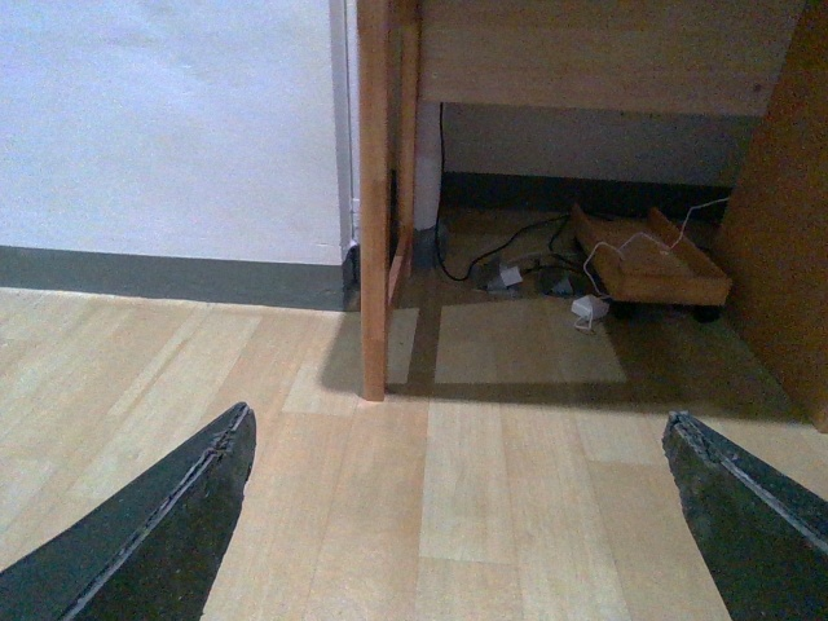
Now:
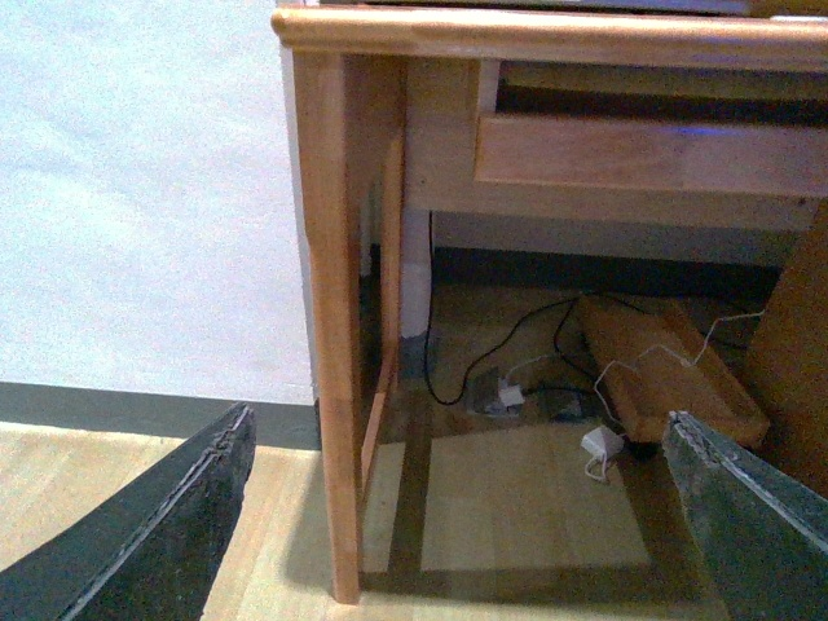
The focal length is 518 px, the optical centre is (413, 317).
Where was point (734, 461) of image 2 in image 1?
on the gripper
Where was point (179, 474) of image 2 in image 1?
on the gripper
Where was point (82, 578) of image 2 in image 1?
on the gripper
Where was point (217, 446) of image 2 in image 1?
on the gripper
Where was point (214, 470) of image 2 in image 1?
on the gripper
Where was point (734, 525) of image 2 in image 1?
on the gripper
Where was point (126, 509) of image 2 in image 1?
on the gripper
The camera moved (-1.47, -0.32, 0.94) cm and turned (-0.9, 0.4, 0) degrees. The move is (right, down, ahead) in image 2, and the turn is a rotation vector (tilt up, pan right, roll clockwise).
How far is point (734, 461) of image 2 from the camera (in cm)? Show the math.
Same point in image 1: it moves with the camera, so can't triangulate
Depth by eye ≈ 8.4 cm
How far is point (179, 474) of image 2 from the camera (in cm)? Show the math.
Same point in image 1: it moves with the camera, so can't triangulate
Depth by eye ≈ 7.6 cm
